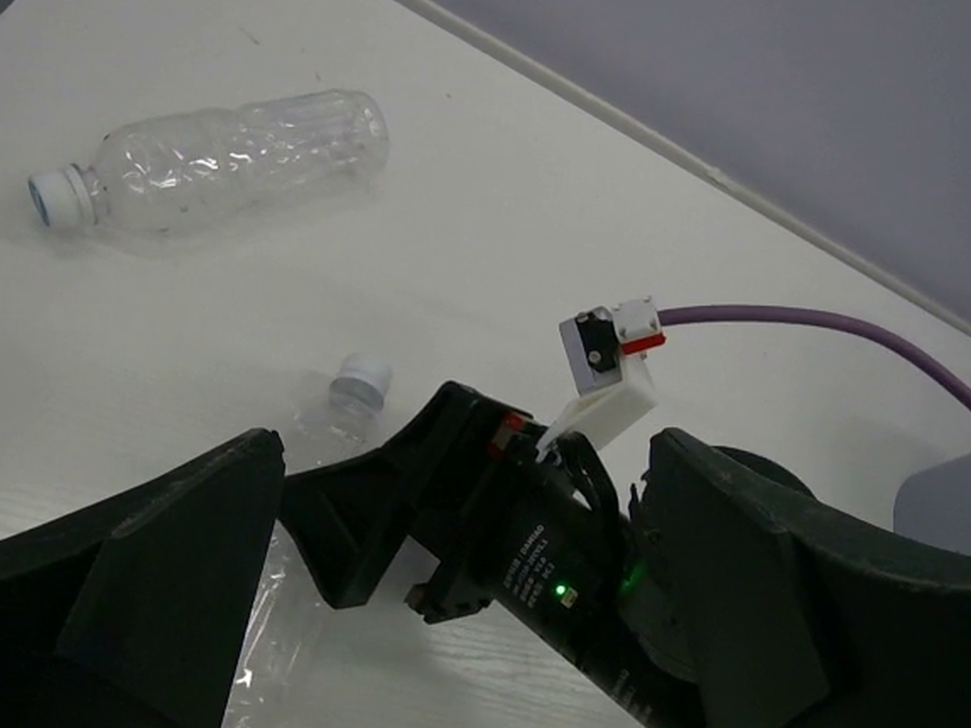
From this photo, how wide is the bottle at column 171, row 173? Tell me briefly. Best guess: 64 millimeters.
Length of the bottle at column 171, row 173? Tell me briefly. Somewhere around 211 millimeters.
The bottle at column 171, row 173 is how far from the camera? Tell me briefly. About 370 millimeters from the camera.
